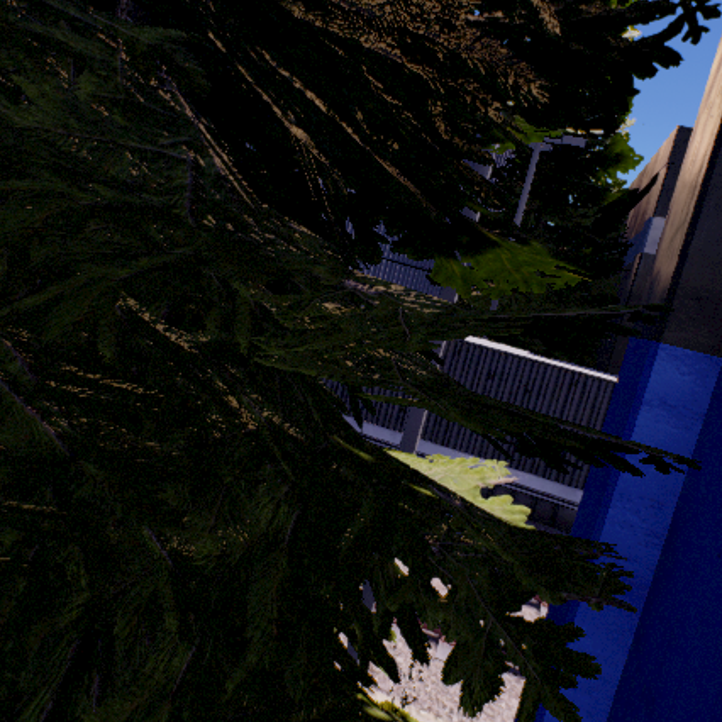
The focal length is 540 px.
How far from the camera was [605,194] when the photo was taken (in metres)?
17.2

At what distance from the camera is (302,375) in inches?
113

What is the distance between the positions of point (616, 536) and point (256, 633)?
333 cm

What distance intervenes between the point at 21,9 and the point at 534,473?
36.2 feet

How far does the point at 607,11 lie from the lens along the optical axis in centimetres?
216

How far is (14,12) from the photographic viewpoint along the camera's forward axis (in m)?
2.54

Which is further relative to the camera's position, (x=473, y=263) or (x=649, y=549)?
(x=473, y=263)

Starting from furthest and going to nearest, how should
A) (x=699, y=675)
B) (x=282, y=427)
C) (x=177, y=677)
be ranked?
(x=699, y=675) > (x=282, y=427) > (x=177, y=677)

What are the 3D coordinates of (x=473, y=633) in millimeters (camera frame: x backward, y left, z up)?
(-2530, -536, -1265)

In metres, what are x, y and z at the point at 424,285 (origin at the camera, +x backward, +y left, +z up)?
(-19.71, -2.41, 2.78)

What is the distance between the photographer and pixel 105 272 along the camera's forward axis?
1.78 meters

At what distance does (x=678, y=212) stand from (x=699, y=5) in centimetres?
246

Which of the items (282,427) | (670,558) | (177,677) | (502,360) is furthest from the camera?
(502,360)

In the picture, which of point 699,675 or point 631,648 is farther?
point 631,648

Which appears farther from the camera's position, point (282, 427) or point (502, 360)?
point (502, 360)

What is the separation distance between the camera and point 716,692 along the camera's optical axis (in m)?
2.80

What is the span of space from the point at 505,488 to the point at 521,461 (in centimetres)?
67

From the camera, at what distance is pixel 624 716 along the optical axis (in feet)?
13.0

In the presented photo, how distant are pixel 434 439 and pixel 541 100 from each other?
441 inches

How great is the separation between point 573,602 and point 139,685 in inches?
136

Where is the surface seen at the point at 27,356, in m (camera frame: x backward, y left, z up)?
(-1.88, 1.09, 0.02)

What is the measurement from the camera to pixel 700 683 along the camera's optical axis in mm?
2979

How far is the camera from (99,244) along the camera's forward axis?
210 centimetres
